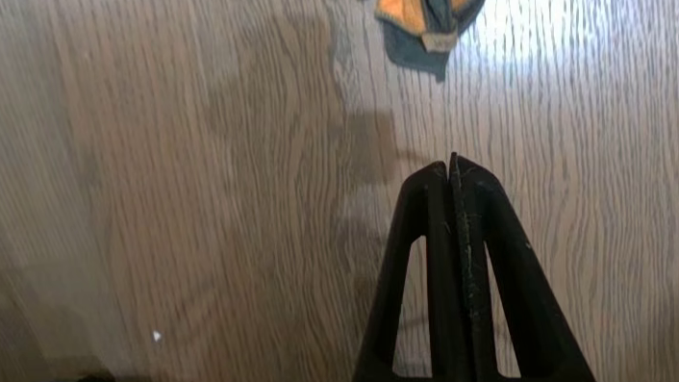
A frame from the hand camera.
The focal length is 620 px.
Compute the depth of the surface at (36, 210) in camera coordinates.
556 mm.
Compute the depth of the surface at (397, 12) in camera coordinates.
466 mm.
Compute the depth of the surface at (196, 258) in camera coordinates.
549 mm.
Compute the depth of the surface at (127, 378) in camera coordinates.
586 mm.
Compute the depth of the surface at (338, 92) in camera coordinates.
502 mm.
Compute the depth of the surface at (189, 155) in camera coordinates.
528 mm.
